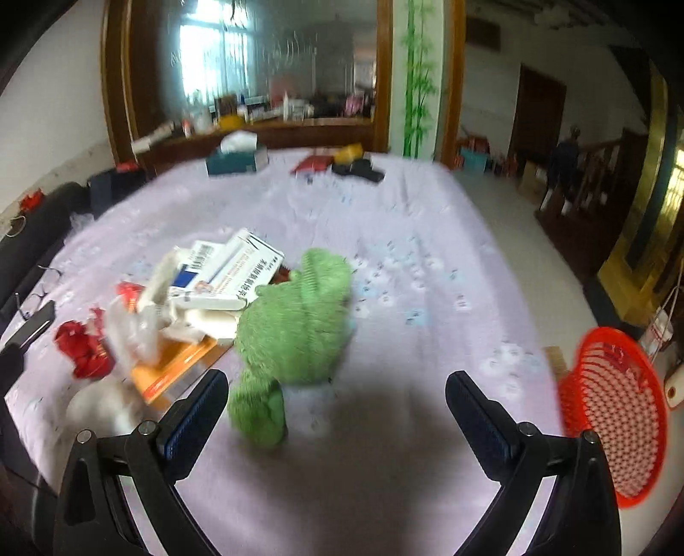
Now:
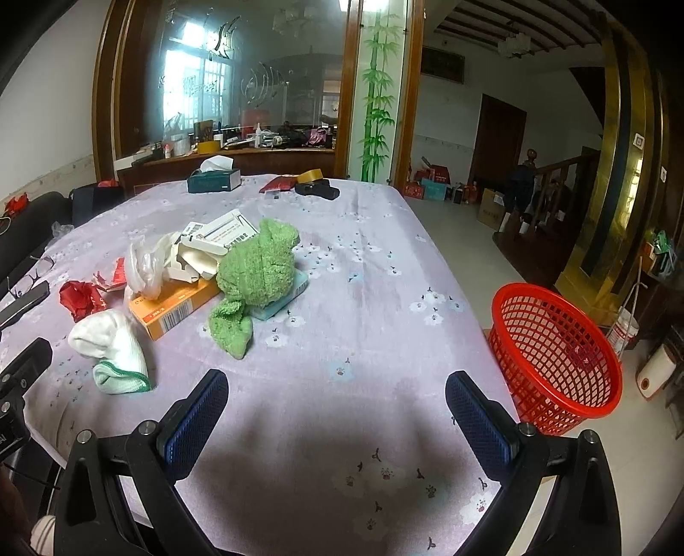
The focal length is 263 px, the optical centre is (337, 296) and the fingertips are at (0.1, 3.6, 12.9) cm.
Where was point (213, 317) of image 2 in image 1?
[235, 402]
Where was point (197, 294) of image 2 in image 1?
[208, 353]
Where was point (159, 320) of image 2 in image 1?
[164, 393]
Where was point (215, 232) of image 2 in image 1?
[222, 269]
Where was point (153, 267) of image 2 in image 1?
[141, 336]
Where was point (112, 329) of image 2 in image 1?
[108, 414]
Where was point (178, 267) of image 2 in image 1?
[178, 326]
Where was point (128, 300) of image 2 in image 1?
[126, 366]
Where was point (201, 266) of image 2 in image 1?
[211, 323]
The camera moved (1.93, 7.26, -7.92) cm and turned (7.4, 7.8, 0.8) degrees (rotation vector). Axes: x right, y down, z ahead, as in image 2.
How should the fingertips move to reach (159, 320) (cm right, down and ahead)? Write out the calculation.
Same point in image 1: (164, 393)
Lens distortion: too large to triangulate
Estimated depth ~ 20.9 cm
Right of the camera ~ -17.0 cm
Down from the camera ~ 2.3 cm
From the fingertips = (right, down, depth) - fingertips = (-17.0, 2.3, 20.9) - (0.1, 3.6, 12.9) = (-17.1, -1.3, 8.0) cm
Between the fingers? no
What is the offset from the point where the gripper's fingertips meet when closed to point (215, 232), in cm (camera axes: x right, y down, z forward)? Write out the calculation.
Same point in image 1: (222, 269)
Lens distortion: too large to triangulate
Estimated depth ~ 26.5 cm
Right of the camera ~ -13.6 cm
Down from the camera ~ -7.1 cm
From the fingertips = (right, down, depth) - fingertips = (-13.6, -7.1, 26.5) - (0.1, 3.6, 12.9) = (-13.7, -10.7, 13.6) cm
Between the fingers? no
